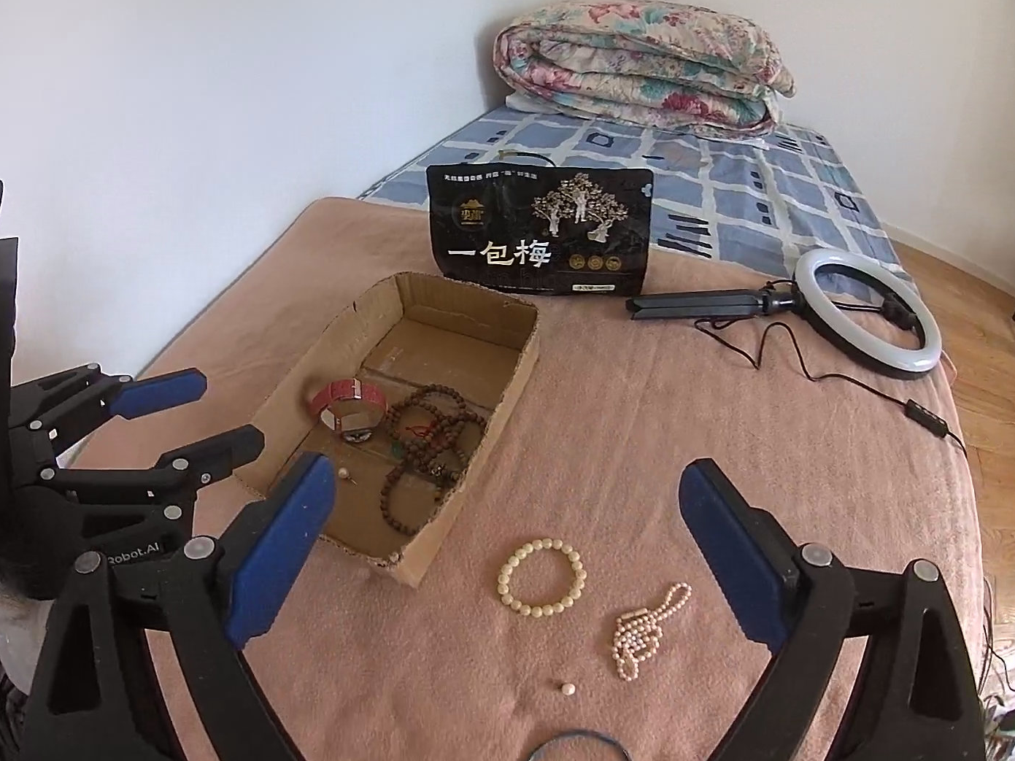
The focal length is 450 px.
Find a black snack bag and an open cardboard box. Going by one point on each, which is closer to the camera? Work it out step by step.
Black snack bag: at (542, 230), depth: about 46.8 cm
Open cardboard box: at (500, 406), depth: about 32.3 cm
Depths: 32.3 < 46.8
Closer: open cardboard box
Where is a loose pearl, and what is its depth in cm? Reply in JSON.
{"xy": [568, 688], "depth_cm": 21.7}
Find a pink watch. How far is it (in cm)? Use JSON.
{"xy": [345, 398], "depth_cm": 33.5}
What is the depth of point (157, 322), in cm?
45.9
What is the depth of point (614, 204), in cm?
44.0
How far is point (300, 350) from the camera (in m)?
0.454
